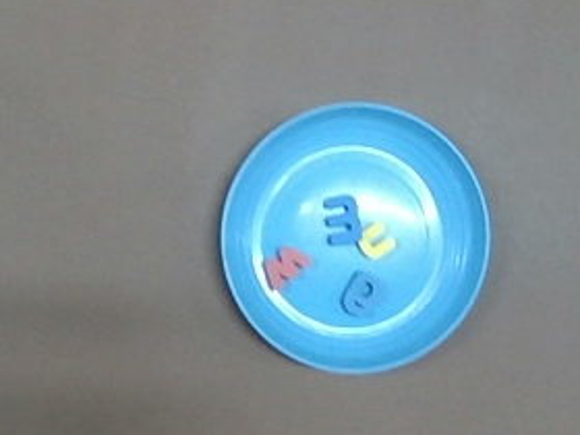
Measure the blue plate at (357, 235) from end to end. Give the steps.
True span ≈ 19.6 cm
Opposite edges: (356, 104), (356, 371)
Span in pixels = 371 - 104 = 267 px
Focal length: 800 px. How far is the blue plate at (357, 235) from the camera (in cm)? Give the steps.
Depth = focal length × true span / span in pixels = 800 × 19.6 / 267 = 58.7 cm
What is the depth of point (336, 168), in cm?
60.2
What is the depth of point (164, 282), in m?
0.612
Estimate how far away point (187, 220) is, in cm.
60.8
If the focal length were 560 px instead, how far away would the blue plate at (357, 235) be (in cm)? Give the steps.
Depth = focal length × true span / span in pixels = 560 × 19.6 / 267 = 41.1 cm
